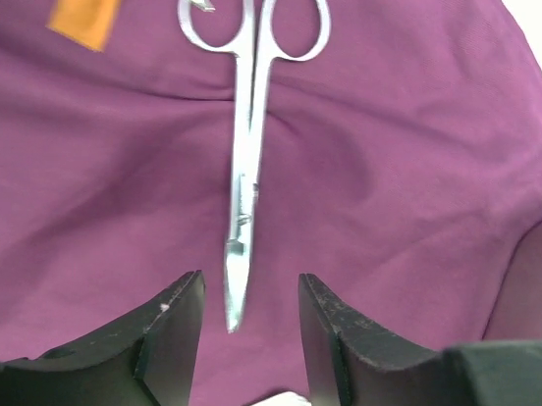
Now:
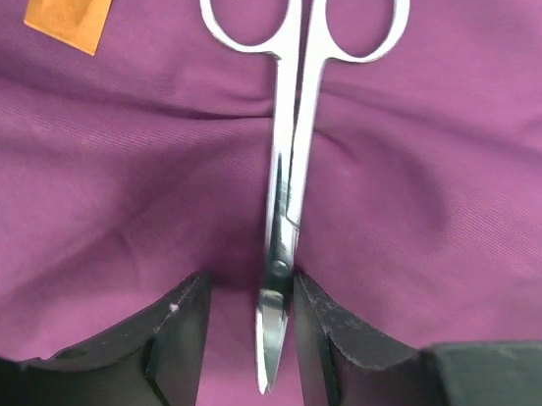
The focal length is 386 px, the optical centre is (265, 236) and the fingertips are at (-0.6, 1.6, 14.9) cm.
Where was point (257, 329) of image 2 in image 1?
[225, 275]
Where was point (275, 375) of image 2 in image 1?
[242, 312]
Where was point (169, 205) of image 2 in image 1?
[155, 167]
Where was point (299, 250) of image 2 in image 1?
[257, 204]
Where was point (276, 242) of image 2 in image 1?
[240, 200]
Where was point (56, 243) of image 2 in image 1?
[67, 195]
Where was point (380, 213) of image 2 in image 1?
[318, 174]
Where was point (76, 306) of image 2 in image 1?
[75, 258]
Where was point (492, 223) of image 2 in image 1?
[401, 179]
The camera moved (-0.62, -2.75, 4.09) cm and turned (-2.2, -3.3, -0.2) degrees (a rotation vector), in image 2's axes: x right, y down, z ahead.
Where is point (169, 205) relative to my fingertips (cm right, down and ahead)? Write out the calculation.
In image 1: (155, 167)
Lens distortion: small
Without the rotation = (155, 167) rotated by (2.2, 3.3, 0.2) degrees = (178, 152)
Disparity in y = 152 - 205 = -53 px
Pixels from centre = 152 - 236 = -84 px
Depth = (focal length × move down - pixels from centre × move ahead) / disparity = (386 × (-2.75) - (-84) × 4.09) / (-53) = (-1061.5 - (-343.56)) / (-53) = -717.94 / (-53) = 13.5 cm
Right of the camera = (x - centre x) × depth / focal length = (169 - 265) × 13.5 / 386 = -3.4 cm
Down from the camera = (y - centre y) × depth / focal length = (205 - 236) × 13.5 / 386 = -1.1 cm
Offset = (right, down, depth) - fingertips = (-3.4, -1.1, 13.5) - (-0.6, 1.6, 14.9) = (-2.8, -2.7, -1.4) cm
Between the fingers? no
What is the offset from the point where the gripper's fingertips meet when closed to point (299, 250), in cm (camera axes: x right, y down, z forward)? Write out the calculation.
In image 1: (257, 204)
Lens distortion: small
Without the rotation = (257, 204) rotated by (2.2, 3.3, 0.2) degrees = (279, 189)
Disparity in y = 189 - 250 = -61 px
Pixels from centre = 189 - 236 = -47 px
Depth = (focal length × move down - pixels from centre × move ahead) / disparity = (386 × (-2.75) - (-47) × 4.09) / (-61) = (-1061.5 - (-192.23)) / (-61) = -869.27 / (-61) = 14.3 cm
Right of the camera = (x - centre x) × depth / focal length = (299 - 265) × 14.3 / 386 = 1.3 cm
Down from the camera = (y - centre y) × depth / focal length = (250 - 236) × 14.3 / 386 = 0.5 cm
Offset = (right, down, depth) - fingertips = (1.3, 0.5, 14.3) - (-0.6, 1.6, 14.9) = (1.9, -1.1, -0.6) cm
Between the fingers? maybe
